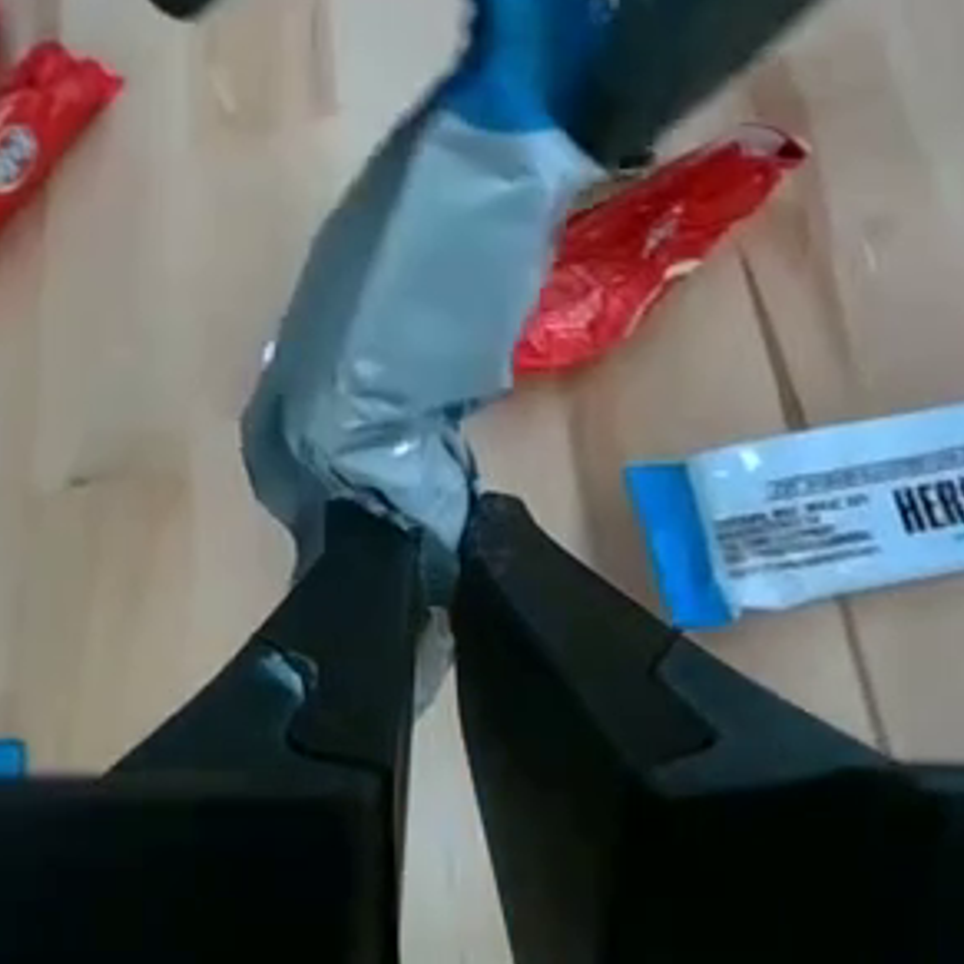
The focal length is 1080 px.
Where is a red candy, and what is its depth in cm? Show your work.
Location: (637, 236)
Endpoints: (604, 203), (678, 278)
Size in pixels = sqrt((678 - 604)^2 + (278 - 203)^2) = 105 px
Physical size ≈ 2.2 cm
Depth = focal length * physical size / size in pixels = 1080 * 2.2 / 105 = 22.6 cm
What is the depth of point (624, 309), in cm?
22.8
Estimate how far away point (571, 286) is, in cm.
22.7
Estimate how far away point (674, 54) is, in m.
0.08
